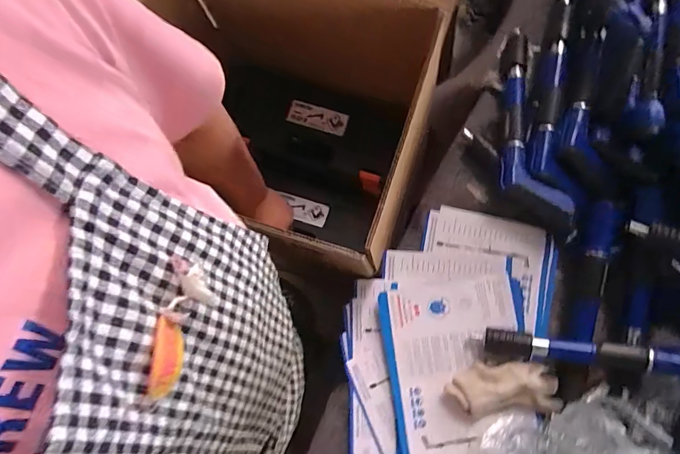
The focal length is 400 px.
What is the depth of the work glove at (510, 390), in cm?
53.0
